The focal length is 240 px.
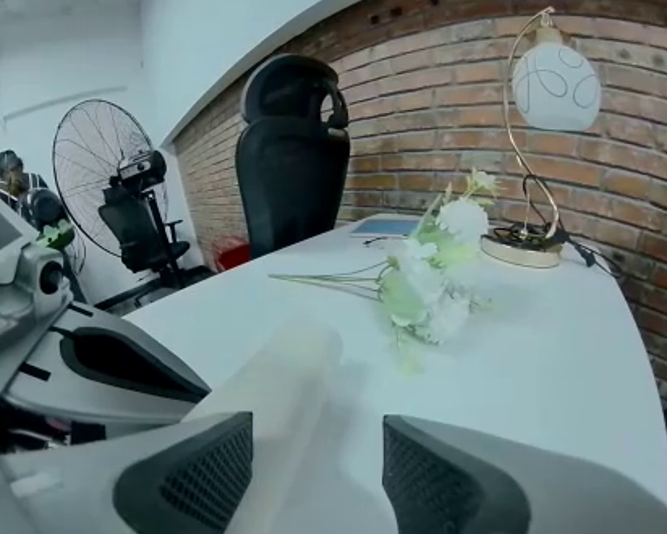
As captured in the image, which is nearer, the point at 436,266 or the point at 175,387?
the point at 175,387

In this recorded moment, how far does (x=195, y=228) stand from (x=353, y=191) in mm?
2136

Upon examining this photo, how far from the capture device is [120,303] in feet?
6.807

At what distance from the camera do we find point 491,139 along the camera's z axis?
552 millimetres

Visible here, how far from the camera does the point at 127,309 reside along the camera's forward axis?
194.1 centimetres

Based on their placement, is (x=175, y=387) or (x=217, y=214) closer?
(x=175, y=387)

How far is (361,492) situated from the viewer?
105 mm

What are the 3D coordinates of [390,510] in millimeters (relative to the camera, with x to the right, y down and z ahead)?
(33, 128, 94)

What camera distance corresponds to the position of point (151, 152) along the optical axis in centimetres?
88.9

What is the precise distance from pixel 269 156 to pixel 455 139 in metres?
0.500

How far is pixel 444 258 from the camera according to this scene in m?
0.208

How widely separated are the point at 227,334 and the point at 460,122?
2.398 ft

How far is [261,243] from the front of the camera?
515 millimetres

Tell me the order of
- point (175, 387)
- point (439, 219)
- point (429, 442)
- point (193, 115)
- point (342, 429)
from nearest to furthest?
point (429, 442) → point (175, 387) → point (342, 429) → point (439, 219) → point (193, 115)

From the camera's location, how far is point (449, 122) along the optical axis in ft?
1.991

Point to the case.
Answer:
(274,405)

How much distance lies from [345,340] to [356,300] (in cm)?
8.0

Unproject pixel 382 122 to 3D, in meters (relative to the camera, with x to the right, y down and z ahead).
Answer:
(0.157, -0.459, 0.735)
